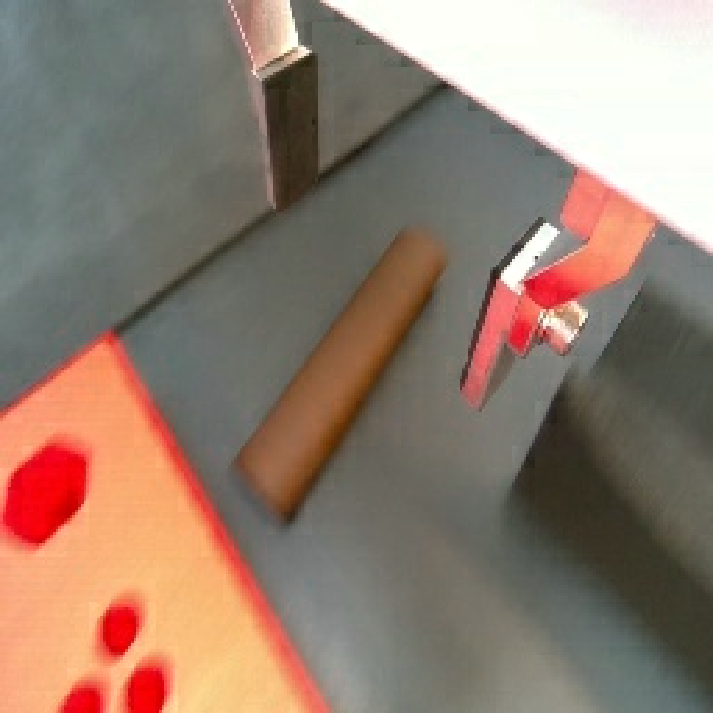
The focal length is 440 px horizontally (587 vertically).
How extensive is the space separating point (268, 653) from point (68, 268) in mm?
209

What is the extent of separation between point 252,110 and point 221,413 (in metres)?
0.160

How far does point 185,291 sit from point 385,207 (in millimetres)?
145

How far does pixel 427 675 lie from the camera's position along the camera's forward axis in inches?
7.14

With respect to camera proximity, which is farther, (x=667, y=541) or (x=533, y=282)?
(x=667, y=541)

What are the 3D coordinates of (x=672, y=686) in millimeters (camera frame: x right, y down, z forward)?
(131, 99, 175)

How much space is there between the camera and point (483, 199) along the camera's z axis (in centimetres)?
31.2

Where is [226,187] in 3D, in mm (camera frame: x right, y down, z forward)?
(-81, -86, 292)

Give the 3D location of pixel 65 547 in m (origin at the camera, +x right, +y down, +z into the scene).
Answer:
(-0.106, 0.053, 0.162)

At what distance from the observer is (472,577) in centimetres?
19.8

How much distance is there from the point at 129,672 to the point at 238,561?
68mm

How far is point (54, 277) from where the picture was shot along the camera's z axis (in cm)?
25.0

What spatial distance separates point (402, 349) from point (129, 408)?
0.145m

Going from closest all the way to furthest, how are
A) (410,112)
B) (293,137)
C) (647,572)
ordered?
(293,137) → (647,572) → (410,112)

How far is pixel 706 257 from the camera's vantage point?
10.88 inches

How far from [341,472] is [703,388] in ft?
0.589

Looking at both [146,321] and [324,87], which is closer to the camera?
[146,321]

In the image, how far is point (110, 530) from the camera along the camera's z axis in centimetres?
16.4

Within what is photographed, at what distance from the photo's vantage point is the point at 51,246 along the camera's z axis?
0.815 ft

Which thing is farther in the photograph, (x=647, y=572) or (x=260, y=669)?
(x=647, y=572)

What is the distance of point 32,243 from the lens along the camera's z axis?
0.244 m

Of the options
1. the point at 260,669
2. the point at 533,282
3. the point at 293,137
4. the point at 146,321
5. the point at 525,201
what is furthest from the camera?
the point at 525,201

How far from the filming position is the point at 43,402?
19.2cm
